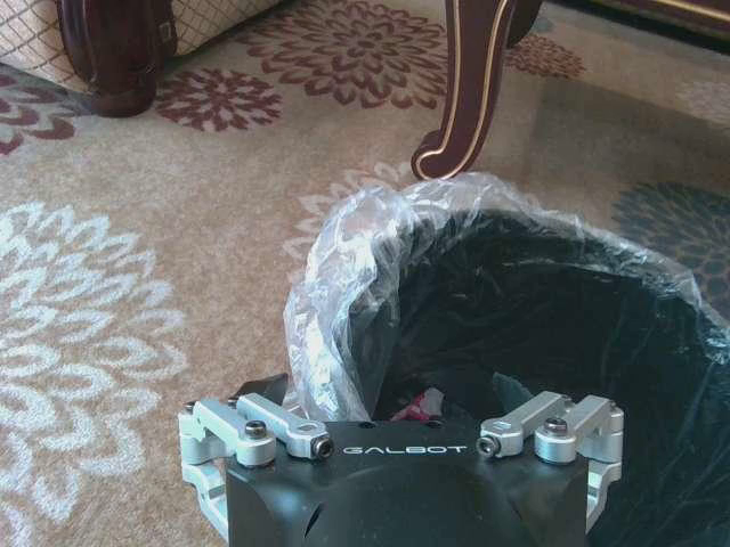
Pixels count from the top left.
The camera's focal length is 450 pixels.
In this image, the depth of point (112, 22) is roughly 23.5 inches.
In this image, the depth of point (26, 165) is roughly 23.6 inches.
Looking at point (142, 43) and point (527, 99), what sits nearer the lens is point (142, 43).
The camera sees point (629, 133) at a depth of 37.4 inches.
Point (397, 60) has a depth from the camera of 39.6 inches.
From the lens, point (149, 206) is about 23.1 inches away.
